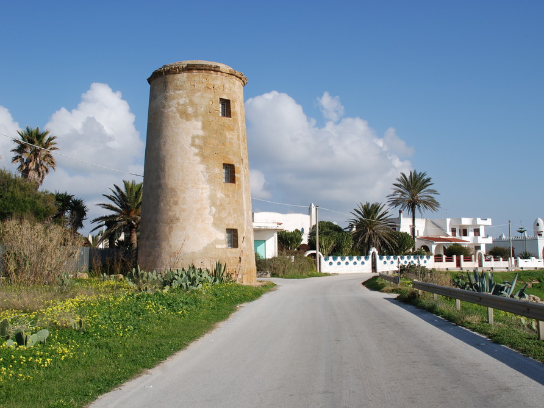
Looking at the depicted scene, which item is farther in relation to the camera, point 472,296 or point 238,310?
point 238,310

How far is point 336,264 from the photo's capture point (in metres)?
51.9

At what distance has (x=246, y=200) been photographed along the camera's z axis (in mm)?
26615

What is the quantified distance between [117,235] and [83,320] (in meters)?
34.5

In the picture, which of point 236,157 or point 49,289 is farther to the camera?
point 236,157

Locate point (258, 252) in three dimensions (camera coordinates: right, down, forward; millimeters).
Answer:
(-1368, 5067, 51304)

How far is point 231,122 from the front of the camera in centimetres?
2586

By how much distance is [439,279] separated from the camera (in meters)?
28.1

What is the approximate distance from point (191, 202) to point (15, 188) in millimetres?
18505

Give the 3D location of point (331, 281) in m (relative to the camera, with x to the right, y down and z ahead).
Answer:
(4.43, 5.77, 36.82)

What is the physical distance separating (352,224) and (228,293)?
4427cm

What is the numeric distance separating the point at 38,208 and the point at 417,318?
99.3 feet

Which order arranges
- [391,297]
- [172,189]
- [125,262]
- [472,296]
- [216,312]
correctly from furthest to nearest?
1. [125,262]
2. [172,189]
3. [391,297]
4. [216,312]
5. [472,296]

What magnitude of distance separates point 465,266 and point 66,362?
59773 mm

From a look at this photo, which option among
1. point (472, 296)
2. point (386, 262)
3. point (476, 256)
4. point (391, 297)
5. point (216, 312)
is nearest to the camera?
point (472, 296)

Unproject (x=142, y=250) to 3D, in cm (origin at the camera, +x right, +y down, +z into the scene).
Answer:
(-668, 242, 2537)

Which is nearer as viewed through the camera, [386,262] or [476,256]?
[386,262]

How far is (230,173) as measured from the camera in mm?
25890

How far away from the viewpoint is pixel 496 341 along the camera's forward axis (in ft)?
30.6

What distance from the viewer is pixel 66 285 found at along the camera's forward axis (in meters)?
15.1

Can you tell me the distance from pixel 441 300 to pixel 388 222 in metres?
45.4

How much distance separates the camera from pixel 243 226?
25818 millimetres

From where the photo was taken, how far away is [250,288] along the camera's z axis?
75.5 ft
